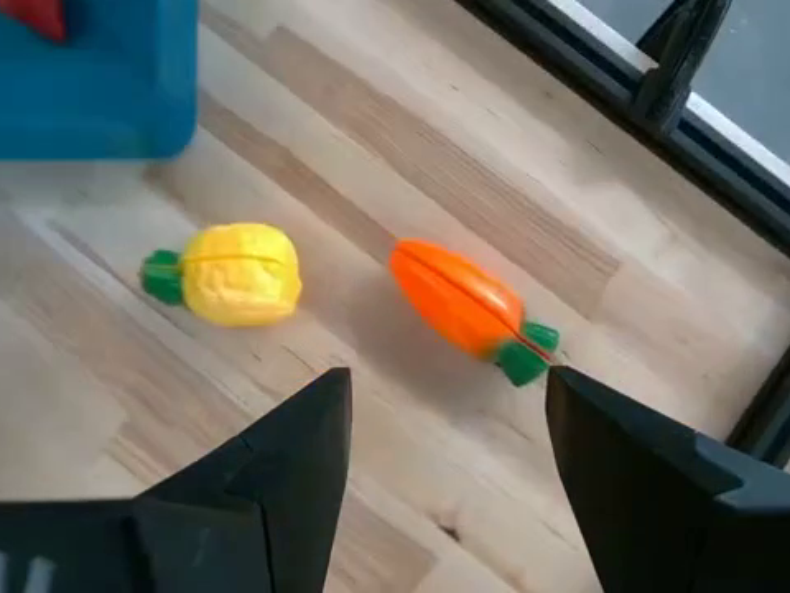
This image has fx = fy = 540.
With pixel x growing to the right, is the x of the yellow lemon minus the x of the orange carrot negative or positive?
negative
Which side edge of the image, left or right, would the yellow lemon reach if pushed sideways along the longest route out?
right
